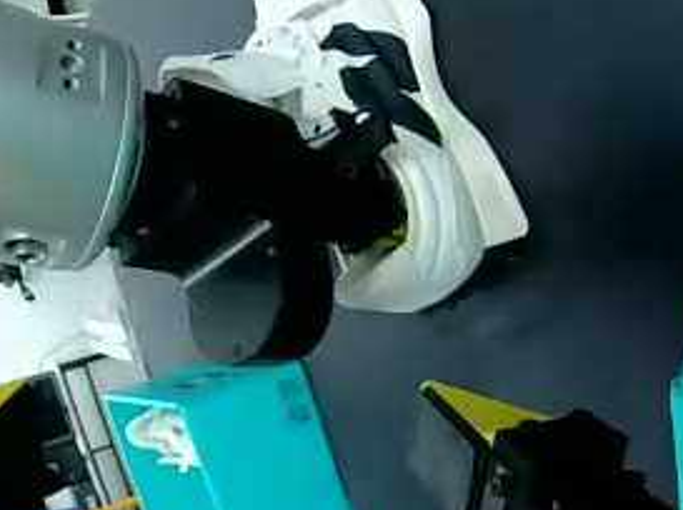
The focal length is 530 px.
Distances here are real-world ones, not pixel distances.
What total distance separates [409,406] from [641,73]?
12.38 inches

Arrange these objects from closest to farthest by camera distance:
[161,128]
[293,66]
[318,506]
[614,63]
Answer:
[161,128]
[614,63]
[293,66]
[318,506]

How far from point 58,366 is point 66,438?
0.398 metres

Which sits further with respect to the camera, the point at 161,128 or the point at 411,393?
the point at 411,393

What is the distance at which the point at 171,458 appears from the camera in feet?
2.087

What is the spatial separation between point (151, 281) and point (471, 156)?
0.659m

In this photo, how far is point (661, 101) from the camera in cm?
23.5

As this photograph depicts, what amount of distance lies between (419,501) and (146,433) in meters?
0.411

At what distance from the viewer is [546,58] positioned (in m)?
0.278

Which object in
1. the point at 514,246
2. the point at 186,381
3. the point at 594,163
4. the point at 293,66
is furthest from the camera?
the point at 186,381

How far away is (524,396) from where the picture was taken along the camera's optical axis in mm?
348

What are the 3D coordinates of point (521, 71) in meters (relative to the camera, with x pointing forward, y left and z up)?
(0.293, -0.113, 0.105)

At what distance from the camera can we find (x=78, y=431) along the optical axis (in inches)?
95.81

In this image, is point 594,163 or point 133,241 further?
point 594,163

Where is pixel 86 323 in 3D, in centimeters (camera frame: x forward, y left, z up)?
(288.5, 150.0, -44.5)

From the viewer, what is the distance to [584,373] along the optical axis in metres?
0.309

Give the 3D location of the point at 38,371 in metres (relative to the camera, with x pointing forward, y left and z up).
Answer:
(2.783, 1.789, -0.762)

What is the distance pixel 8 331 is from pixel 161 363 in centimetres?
247.5

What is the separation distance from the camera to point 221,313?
0.216m

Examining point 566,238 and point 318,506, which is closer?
point 566,238

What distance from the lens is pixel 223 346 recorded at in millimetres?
212

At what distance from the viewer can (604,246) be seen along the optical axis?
0.283m

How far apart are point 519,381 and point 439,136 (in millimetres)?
177
